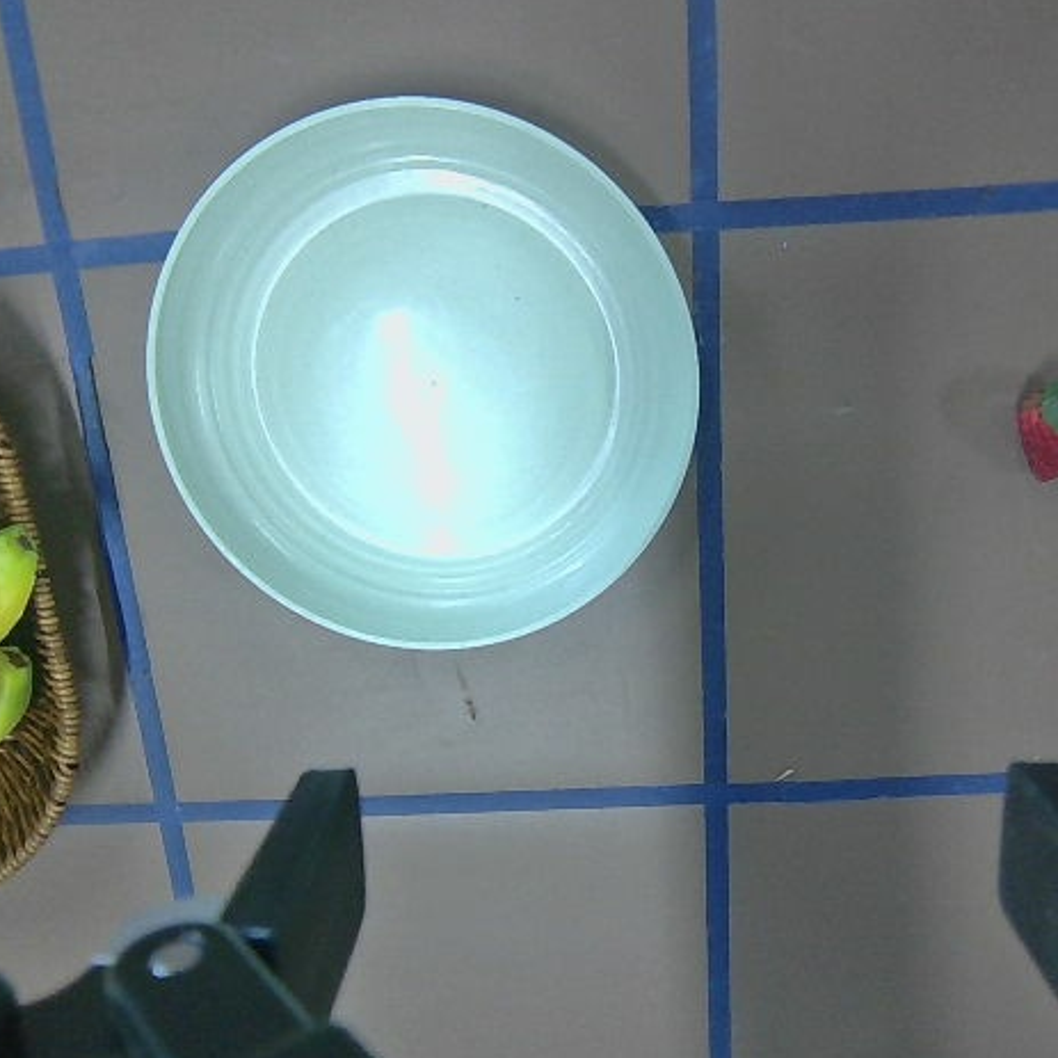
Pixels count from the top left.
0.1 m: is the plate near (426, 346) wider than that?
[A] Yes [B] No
A
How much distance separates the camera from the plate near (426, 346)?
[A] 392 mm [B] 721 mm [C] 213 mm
A
